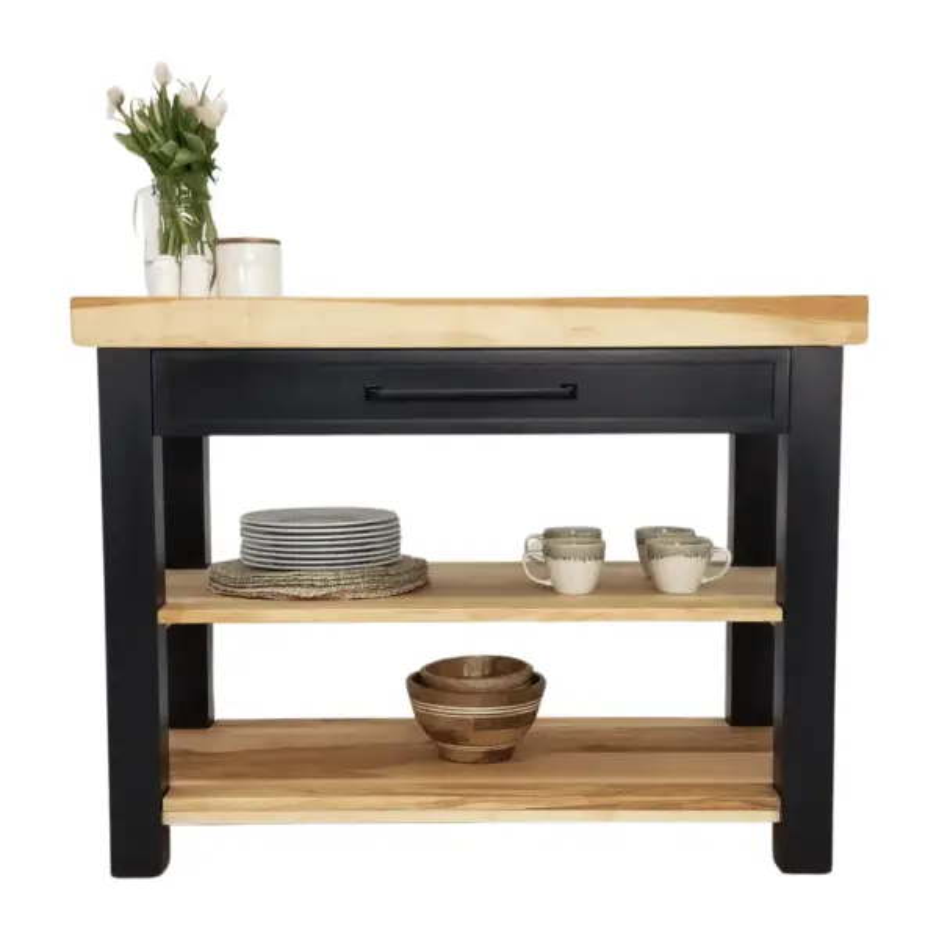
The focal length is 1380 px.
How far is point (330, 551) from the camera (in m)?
3.119
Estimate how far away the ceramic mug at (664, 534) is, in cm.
329.1
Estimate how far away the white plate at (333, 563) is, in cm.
310.7
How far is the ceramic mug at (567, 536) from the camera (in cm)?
322.7
